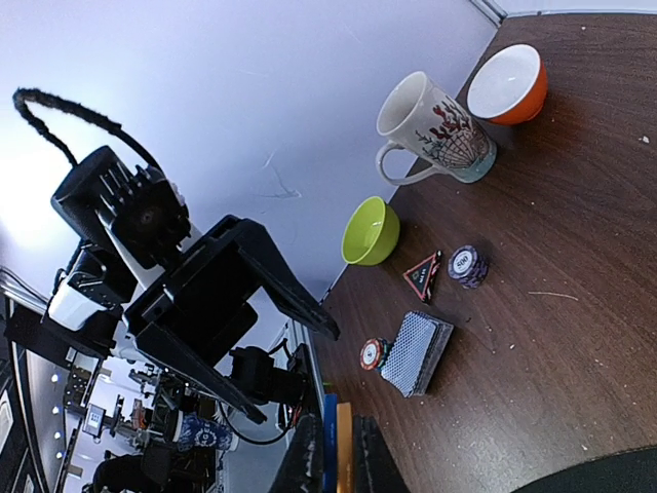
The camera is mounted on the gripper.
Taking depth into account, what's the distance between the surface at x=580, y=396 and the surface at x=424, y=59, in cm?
57.3
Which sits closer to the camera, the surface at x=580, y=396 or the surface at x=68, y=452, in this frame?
surface at x=580, y=396
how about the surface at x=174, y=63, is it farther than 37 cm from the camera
yep
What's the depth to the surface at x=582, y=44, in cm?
31.5
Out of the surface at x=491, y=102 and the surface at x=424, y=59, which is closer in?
surface at x=491, y=102
